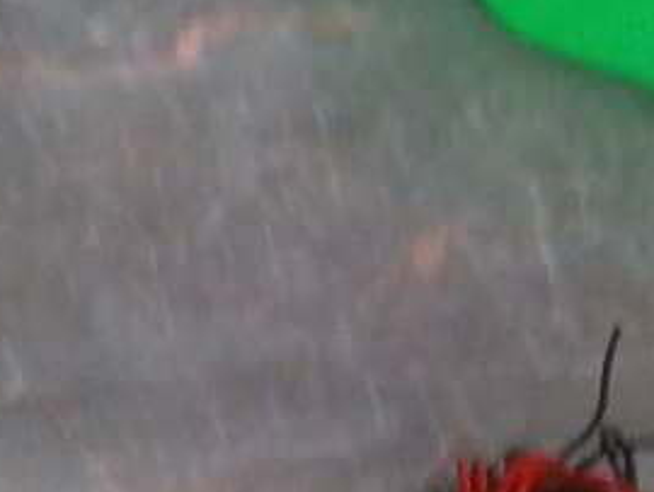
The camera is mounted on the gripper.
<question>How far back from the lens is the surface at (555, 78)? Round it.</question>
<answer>Approximately 44 cm.</answer>
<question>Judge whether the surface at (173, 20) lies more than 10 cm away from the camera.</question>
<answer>Yes</answer>
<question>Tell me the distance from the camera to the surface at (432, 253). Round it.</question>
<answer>The depth is 35 cm.</answer>
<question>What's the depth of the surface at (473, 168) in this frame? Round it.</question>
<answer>About 39 cm.</answer>
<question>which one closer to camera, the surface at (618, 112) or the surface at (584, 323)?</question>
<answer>Closer: the surface at (584, 323)</answer>
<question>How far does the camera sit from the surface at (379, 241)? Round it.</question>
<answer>Its depth is about 34 cm.</answer>
